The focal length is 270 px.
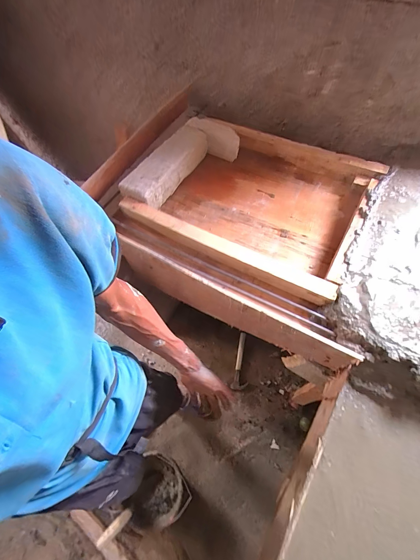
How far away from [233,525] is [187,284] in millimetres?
1105

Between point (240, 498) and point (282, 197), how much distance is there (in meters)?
1.22

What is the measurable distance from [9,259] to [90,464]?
1.450ft

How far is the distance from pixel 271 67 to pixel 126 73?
0.60 metres

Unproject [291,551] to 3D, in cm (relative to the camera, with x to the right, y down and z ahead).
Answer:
(12.5, 41.8, 40.9)

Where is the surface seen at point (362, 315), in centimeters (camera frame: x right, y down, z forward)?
(28.8, 6.7, 50.3)

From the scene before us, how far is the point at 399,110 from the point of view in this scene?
694 millimetres

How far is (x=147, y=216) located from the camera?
65.9 cm

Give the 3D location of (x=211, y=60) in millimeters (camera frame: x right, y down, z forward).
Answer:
(3, -711, 860)

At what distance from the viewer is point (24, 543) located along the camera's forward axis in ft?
3.65

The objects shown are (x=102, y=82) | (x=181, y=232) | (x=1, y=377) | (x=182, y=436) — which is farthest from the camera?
(x=182, y=436)

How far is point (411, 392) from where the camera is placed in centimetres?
48.3

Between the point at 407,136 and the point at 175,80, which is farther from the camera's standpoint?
the point at 175,80

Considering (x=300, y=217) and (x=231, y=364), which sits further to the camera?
(x=231, y=364)

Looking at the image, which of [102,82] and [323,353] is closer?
[323,353]

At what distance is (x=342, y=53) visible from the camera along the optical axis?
2.151ft

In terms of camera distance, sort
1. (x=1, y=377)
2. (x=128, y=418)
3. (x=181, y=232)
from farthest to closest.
(x=181, y=232), (x=128, y=418), (x=1, y=377)

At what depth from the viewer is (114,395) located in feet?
1.57

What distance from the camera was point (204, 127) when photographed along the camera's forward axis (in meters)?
0.79

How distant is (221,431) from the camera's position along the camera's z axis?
4.162ft

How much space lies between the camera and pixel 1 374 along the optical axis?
0.20 m

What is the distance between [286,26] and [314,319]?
28.83 inches

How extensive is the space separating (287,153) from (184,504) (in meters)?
1.28
